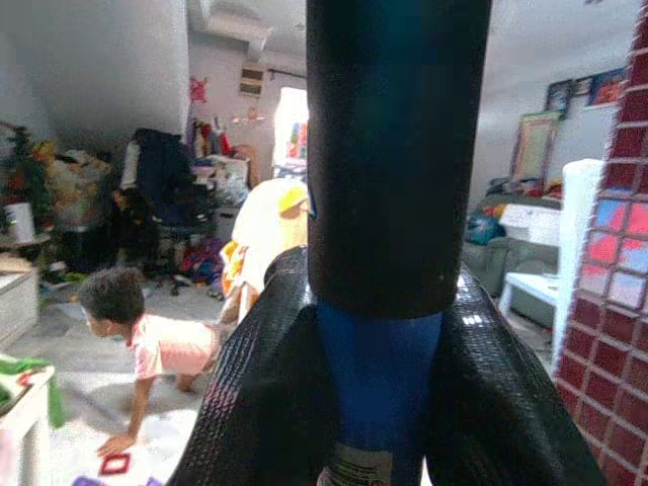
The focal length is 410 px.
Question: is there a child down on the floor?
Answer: yes, a child is on hands and knees on the floor at the left.

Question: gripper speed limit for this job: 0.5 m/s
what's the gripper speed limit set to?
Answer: the gripper speed limit is 0.5 m/s.

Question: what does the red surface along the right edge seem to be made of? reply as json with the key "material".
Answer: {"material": "tile"}

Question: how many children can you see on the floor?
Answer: just one

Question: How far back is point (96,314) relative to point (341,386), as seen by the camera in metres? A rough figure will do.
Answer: 1.10 metres

